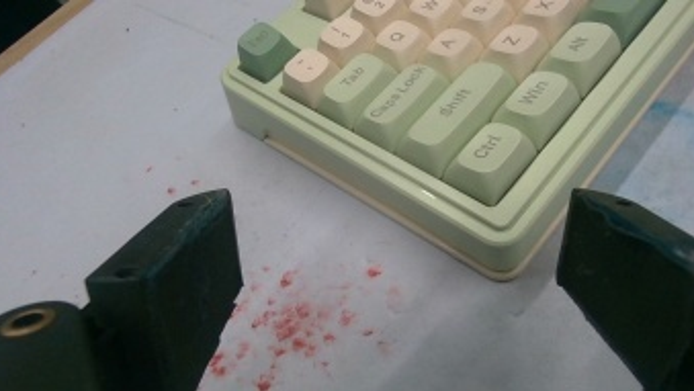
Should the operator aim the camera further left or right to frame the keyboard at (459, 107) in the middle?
right
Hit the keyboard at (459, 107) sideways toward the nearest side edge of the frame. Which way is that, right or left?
right
